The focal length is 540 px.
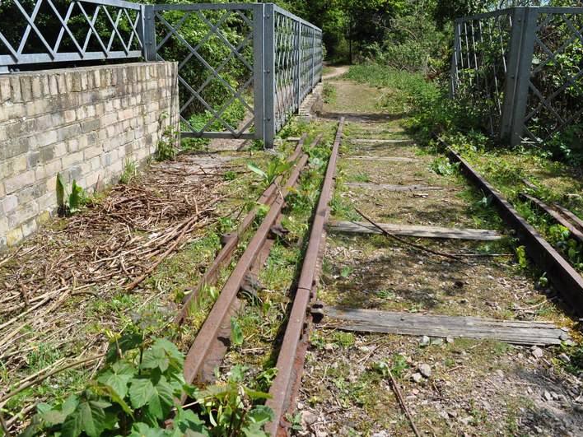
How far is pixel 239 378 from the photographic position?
2764 millimetres

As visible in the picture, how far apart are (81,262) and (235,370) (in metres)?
2.00

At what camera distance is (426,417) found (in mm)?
2632

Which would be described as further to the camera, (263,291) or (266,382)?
(263,291)

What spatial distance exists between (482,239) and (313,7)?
147ft

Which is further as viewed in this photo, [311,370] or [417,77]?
[417,77]

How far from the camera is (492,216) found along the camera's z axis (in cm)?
565

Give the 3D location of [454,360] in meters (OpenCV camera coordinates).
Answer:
(0.93, 0.81, 3.08)

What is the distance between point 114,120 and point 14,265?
8.74ft

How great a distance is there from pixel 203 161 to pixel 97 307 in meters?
4.64

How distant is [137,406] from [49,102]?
3.75 meters

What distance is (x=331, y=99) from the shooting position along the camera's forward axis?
62.9 ft

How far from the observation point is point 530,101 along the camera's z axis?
9.60 metres

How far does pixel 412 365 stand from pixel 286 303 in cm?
98

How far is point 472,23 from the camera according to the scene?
11828mm

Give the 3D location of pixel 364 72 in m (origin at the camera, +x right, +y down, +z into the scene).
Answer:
(4.01, -8.02, 29.55)

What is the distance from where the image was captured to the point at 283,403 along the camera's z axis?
8.16 ft

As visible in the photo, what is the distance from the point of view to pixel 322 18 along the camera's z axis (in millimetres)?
46234

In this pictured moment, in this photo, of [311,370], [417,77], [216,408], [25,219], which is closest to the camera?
[216,408]

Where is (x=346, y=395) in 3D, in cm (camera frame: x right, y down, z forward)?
(28, 92, 278)

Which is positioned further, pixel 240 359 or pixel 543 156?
pixel 543 156

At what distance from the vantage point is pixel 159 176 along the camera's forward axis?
6889 mm

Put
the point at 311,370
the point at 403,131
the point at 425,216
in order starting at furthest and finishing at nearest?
the point at 403,131 → the point at 425,216 → the point at 311,370
